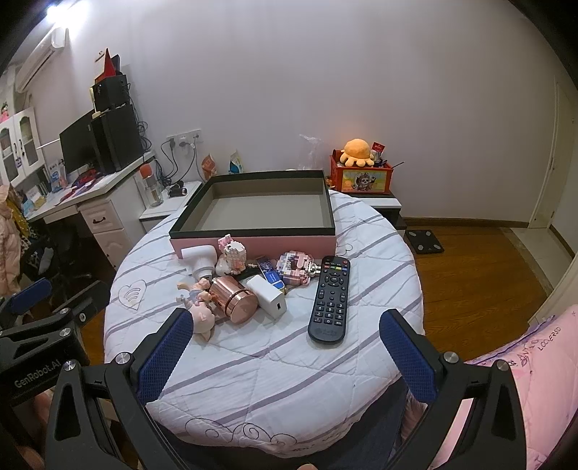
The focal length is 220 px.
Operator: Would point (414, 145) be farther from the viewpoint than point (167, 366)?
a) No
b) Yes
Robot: b
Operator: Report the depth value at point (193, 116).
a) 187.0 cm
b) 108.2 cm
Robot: b
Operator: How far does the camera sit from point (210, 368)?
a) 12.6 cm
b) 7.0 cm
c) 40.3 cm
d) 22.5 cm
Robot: d
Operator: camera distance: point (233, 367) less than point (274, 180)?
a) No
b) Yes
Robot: b
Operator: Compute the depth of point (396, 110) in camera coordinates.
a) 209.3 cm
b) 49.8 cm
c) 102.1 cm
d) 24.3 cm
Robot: c
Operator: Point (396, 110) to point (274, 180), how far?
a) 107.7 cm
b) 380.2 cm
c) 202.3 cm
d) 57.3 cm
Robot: a
